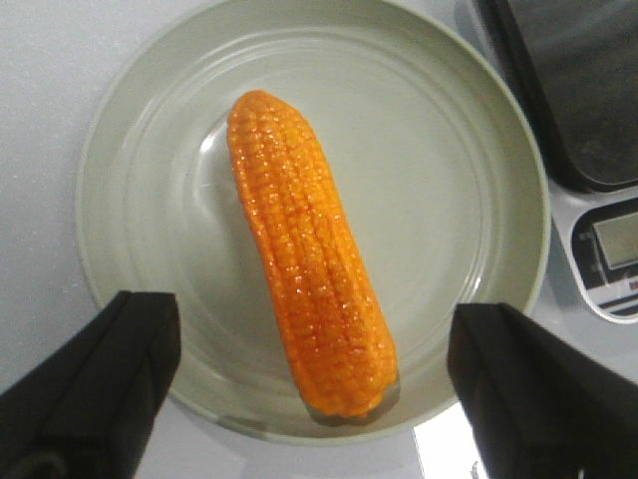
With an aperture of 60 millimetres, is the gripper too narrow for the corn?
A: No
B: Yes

A

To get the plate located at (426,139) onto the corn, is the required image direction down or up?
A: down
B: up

A

